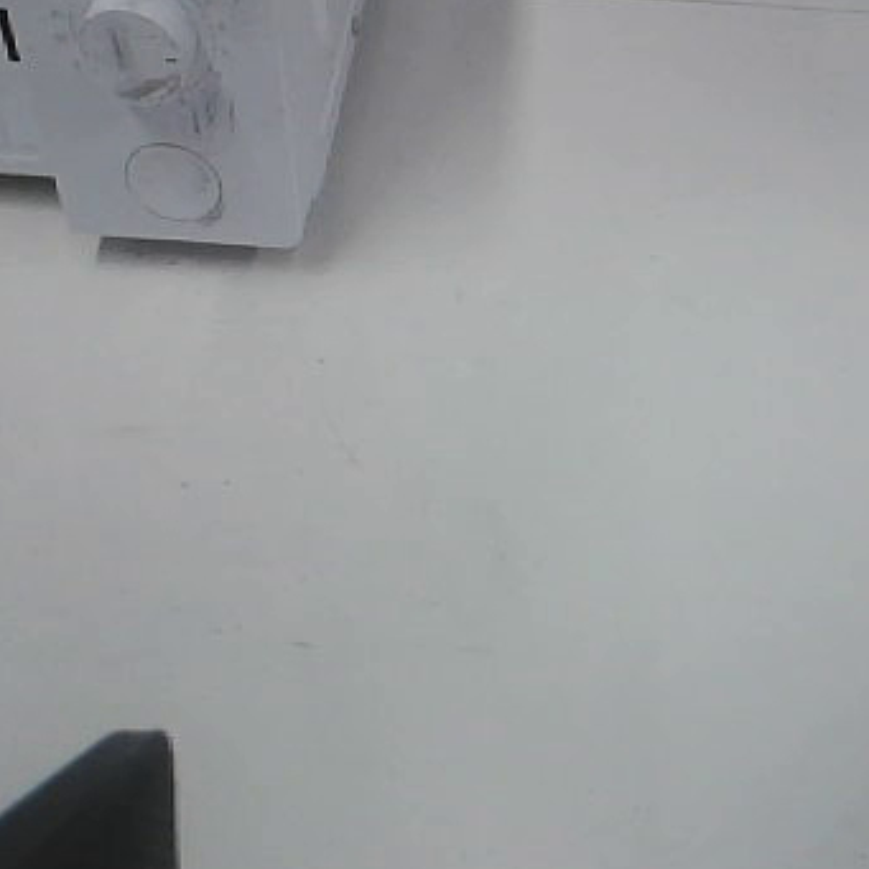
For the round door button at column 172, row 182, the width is 35 millimetres.
